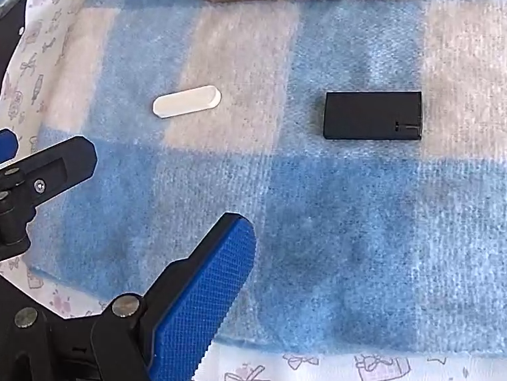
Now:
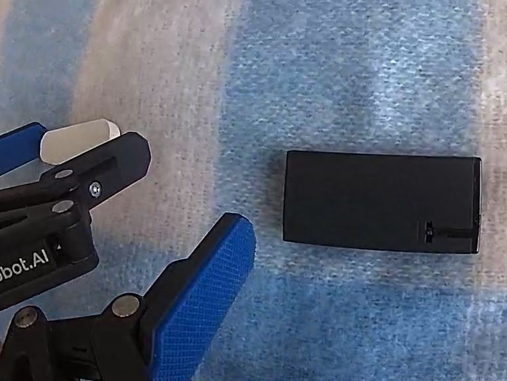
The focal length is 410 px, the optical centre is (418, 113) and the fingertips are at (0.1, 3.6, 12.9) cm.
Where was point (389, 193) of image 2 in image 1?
[377, 110]
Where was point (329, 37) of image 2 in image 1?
[347, 40]
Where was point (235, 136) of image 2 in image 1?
[296, 89]
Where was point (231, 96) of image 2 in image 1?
[294, 70]
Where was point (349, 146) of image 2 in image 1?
[357, 91]
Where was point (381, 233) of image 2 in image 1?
[373, 130]
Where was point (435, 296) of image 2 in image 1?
[400, 162]
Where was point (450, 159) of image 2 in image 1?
[406, 93]
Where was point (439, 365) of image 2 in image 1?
[403, 198]
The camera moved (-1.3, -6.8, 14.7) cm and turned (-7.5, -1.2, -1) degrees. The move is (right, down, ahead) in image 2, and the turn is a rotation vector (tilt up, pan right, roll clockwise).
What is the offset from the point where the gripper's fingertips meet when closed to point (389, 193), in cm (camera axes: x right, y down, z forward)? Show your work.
In image 1: (377, 110)
Lens distortion: small
With the camera's turn undone = (377, 110) rotated by (7.5, 1.2, 1) degrees = (386, 55)
Disparity in y = 55 - 193 = -138 px
Pixels from centre = 55 - 113 = -58 px
Depth = (focal length * move down - pixels from centre * move ahead) / disparity = (410 * (-6.8) - (-58) * 14.7) / (-138) = (-2788 - (-852.6)) / (-138) = -1935.4 / (-138) = 14.0 cm
Right of the camera = (x - centre x) * depth / focal length = (389 - 418) * 14.0 / 410 = -1.0 cm
Down from the camera = (y - centre y) * depth / focal length = (193 - 113) * 14.0 / 410 = 2.7 cm
From the fingertips = (right, down, depth) - fingertips = (-1.0, 2.7, 14.0) - (0.1, 3.6, 12.9) = (-1.1, -0.9, 1.1) cm
Is that point where the fingertips would close? maybe
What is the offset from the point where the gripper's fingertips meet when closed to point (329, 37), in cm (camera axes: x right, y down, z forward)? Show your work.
In image 1: (347, 40)
Lens distortion: small
With the camera's turn undone = (347, 40) rotated by (7.5, 1.2, 1) degrees = (355, -18)
Disparity in y = -18 - 37 = -55 px
Pixels from centre = -18 - 113 = -131 px
Depth = (focal length * move down - pixels from centre * move ahead) / disparity = (410 * (-6.8) - (-131) * 14.7) / (-55) = (-2788 - (-1925.7)) / (-55) = -862.3 / (-55) = 15.7 cm
Right of the camera ≈ -3.5 cm
Down from the camera ≈ -3.0 cm
From the fingertips = (right, down, depth) - fingertips = (-3.5, -3.0, 15.7) - (0.1, 3.6, 12.9) = (-3.6, -6.6, 2.8) cm
Is that point where the fingertips would close? no
